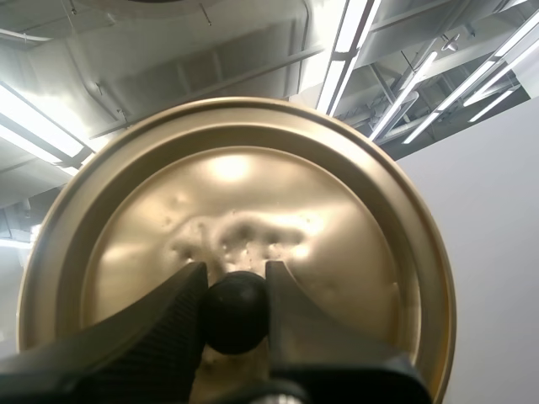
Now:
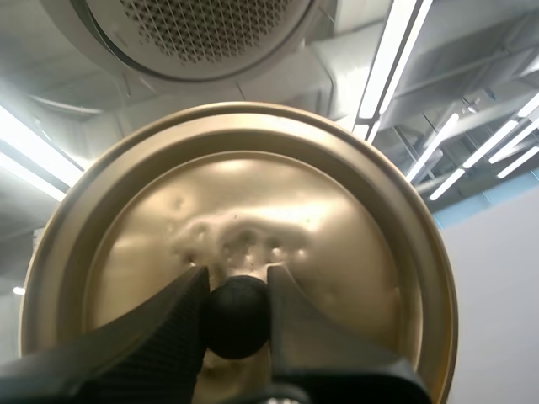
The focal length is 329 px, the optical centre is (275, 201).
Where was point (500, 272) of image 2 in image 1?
[468, 194]
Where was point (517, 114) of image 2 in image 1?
[494, 55]
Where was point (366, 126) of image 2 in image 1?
[343, 62]
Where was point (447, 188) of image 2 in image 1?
[421, 132]
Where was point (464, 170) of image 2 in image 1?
[438, 113]
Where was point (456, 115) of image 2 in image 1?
[435, 54]
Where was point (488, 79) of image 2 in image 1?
[470, 13]
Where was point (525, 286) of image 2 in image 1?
[490, 208]
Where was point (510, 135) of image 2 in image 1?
[485, 77]
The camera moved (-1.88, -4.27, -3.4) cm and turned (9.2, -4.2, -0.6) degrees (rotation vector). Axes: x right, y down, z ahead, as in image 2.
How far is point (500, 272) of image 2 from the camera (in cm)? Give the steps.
Match in image 1: (468, 194)
Lens distortion: small
Corrected for the turn = (468, 194) rotated by (-9.2, 4.2, 0.6) degrees = (504, 250)
Disparity in y = 250 − 272 = -22 px
Pixels from centre = 250 − 201 = 49 px
Depth = (focal length × move down − pixels from centre × move ahead) / disparity = (329 × (-4.27) − 49 × (-3.4)) / (-22) = (-1404.83 − (-166.6)) / (-22) = -1238.23 / (-22) = 56.3 cm
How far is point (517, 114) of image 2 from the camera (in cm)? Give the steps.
Match in image 1: (494, 55)
Lens distortion: small
Corrected for the turn = (494, 55) rotated by (-9.2, 4.2, 0.6) degrees = (518, 111)
Disparity in y = 111 − 114 = -3 px, too small to triangulate
Estimated depth ≈ 394.2 cm
